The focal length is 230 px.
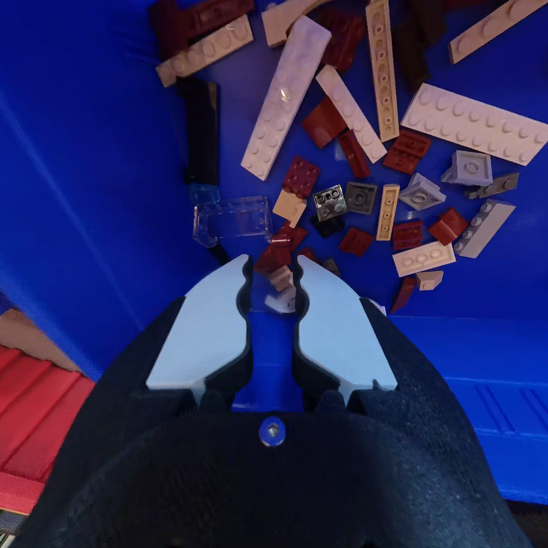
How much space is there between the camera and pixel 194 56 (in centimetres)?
10.3

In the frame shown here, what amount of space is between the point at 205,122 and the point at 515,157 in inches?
5.95

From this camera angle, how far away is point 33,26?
0.216ft

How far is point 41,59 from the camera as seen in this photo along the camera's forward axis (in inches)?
2.69

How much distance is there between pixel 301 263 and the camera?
0.385 feet

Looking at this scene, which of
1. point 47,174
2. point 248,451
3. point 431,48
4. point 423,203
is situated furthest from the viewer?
point 423,203

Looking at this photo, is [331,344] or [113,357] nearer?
[331,344]

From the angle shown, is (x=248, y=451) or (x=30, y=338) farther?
(x=30, y=338)

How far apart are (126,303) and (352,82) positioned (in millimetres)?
143

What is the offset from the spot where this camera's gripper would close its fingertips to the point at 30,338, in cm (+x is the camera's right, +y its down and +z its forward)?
(-24.8, 7.5, 9.0)

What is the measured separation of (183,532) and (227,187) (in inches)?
5.55

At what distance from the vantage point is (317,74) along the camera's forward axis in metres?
0.10

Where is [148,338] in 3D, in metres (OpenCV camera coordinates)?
(-0.041, 0.021, 0.076)

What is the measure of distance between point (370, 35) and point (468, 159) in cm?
7.2

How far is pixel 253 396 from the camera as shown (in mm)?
146

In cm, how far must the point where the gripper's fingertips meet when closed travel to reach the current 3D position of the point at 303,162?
5.7

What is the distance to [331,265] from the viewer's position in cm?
15.9

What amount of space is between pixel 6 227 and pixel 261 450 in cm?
8.8

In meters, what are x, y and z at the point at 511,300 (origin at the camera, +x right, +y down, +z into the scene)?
(0.164, 0.018, 0.159)

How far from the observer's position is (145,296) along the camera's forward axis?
0.11m

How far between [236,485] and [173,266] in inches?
4.37

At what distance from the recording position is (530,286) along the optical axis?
0.15m

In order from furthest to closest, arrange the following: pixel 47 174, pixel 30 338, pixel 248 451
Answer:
pixel 30 338
pixel 47 174
pixel 248 451

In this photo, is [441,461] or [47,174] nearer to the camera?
[441,461]

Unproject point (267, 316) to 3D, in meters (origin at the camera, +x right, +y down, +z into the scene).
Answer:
(-0.005, 0.036, 0.194)

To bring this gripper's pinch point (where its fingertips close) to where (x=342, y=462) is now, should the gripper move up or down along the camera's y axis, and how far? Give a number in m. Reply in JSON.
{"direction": "down", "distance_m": 0.046}

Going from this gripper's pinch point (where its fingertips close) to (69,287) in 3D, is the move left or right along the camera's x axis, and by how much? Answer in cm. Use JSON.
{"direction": "left", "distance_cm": 7.1}
